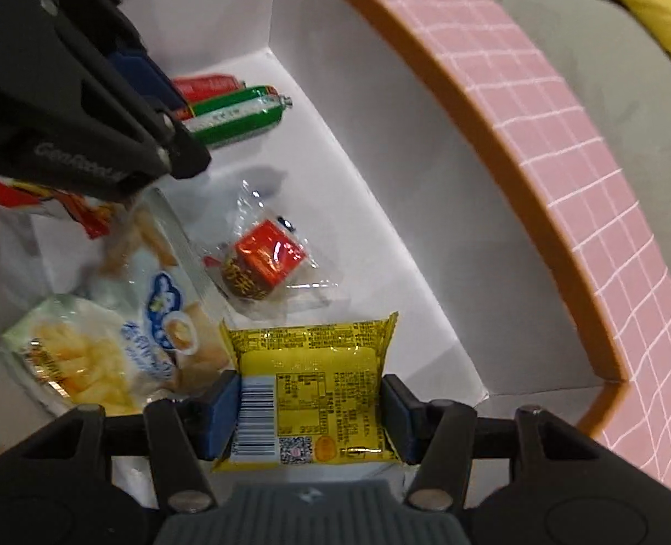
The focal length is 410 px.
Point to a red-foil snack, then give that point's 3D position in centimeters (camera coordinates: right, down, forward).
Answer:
[265,258], at (-3.2, -0.6, 18.6)

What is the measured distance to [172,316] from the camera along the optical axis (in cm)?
17.1

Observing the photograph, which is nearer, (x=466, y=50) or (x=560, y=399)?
(x=560, y=399)

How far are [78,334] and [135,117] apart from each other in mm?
100

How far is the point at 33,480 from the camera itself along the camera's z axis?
4.9 cm

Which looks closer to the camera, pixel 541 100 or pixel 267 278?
pixel 267 278

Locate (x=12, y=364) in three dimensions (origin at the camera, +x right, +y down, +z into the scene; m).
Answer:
(-0.129, 0.036, 0.124)

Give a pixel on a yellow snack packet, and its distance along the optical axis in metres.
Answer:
[311,382], 0.136 metres

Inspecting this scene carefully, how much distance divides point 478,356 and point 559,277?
92mm

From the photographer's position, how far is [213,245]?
0.749 feet

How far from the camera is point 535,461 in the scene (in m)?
0.064

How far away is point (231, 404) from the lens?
12.0cm

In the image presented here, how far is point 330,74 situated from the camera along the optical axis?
0.223m

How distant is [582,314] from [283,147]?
198mm

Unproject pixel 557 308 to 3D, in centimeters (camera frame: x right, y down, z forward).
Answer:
(9.2, 1.4, 15.3)

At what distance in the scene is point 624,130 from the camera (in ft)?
1.219

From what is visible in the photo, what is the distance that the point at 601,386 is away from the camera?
14.1 centimetres

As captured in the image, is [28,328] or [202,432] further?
[28,328]

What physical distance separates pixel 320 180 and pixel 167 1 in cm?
14.8
